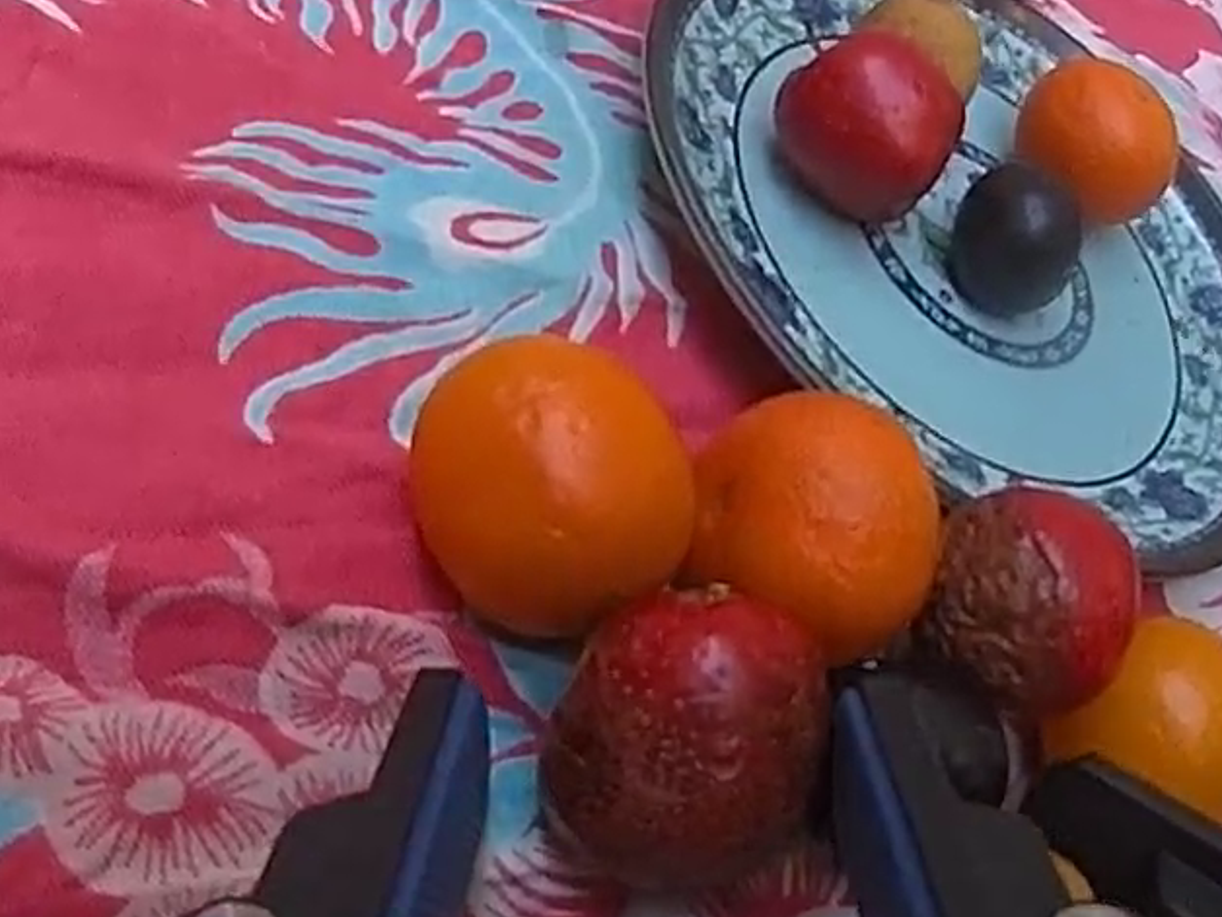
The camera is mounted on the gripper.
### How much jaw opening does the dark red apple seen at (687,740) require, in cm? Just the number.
2.9

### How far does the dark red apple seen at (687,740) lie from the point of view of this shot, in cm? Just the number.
11.3

